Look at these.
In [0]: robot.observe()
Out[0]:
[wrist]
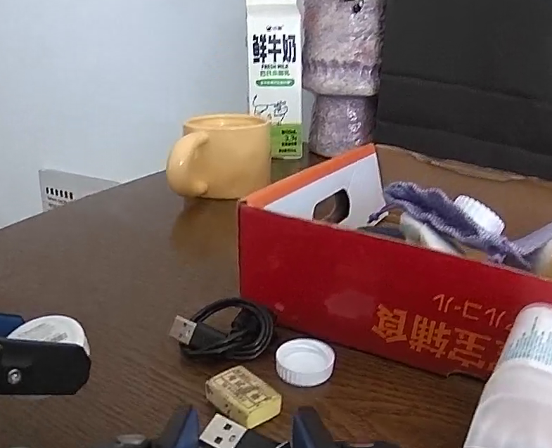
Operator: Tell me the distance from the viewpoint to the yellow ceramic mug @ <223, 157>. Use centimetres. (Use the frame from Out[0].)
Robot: About 53.0 centimeters
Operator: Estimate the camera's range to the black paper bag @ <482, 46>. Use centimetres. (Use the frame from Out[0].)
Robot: About 58.7 centimeters
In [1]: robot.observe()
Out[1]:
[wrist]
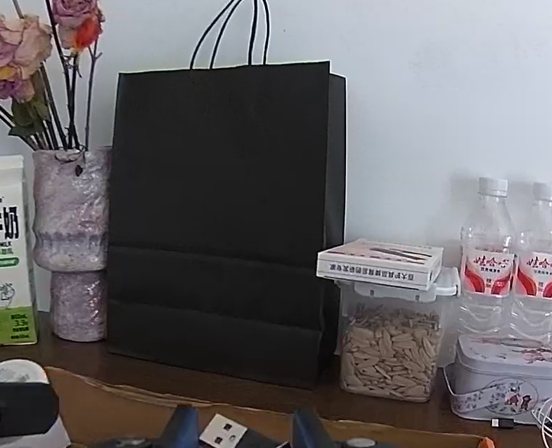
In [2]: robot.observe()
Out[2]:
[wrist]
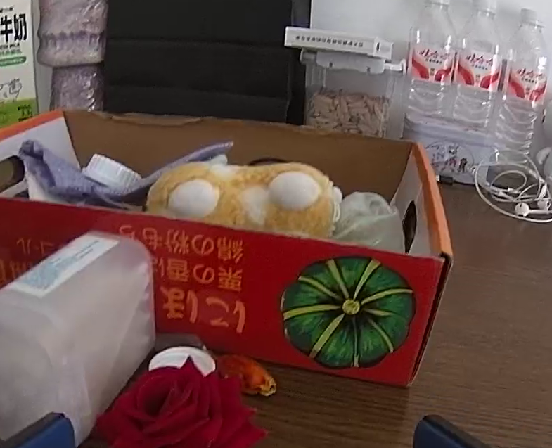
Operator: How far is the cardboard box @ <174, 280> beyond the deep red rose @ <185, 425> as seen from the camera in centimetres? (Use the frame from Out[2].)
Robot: About 7.4 centimeters
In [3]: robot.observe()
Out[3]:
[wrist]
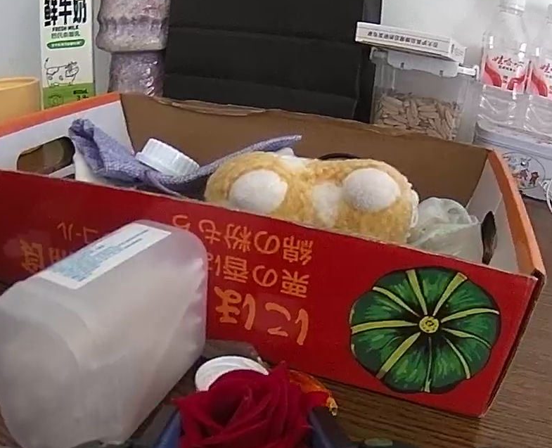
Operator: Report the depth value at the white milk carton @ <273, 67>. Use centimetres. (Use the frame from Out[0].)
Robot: About 68.8 centimeters
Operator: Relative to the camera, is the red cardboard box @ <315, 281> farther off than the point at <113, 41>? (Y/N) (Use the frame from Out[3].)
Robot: N
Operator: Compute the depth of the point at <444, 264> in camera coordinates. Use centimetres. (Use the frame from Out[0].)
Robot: About 24.0 centimeters
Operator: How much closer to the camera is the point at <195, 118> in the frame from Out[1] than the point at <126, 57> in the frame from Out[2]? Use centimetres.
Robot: 11.1 centimeters
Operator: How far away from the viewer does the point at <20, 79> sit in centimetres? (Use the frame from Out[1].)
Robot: About 50.0 centimeters
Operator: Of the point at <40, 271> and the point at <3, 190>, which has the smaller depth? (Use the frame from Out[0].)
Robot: The point at <40, 271>
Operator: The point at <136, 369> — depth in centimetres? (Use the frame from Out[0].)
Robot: About 26.7 centimeters
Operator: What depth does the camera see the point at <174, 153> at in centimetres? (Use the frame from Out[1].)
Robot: About 55.2 centimeters
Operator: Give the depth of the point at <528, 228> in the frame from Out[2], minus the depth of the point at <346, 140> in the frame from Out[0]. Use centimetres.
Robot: -26.0 centimeters
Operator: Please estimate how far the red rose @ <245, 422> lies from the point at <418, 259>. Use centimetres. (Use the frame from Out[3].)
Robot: About 9.3 centimeters
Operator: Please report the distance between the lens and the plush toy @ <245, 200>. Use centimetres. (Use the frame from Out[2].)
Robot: About 26.4 centimeters
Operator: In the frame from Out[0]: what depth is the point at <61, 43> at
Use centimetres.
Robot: About 114.7 centimeters
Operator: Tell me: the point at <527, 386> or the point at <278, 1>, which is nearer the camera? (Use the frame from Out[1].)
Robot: The point at <527, 386>
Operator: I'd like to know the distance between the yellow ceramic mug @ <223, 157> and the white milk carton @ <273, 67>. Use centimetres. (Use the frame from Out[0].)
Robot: About 22.0 centimeters
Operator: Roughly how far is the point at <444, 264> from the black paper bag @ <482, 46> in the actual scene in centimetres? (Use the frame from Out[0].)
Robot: About 45.7 centimeters
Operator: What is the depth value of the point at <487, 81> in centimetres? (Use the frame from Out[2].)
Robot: About 61.1 centimeters
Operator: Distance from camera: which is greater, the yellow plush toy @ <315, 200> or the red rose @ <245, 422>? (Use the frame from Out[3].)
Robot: The yellow plush toy
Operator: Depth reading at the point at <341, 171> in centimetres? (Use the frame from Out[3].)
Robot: About 24.1 centimeters
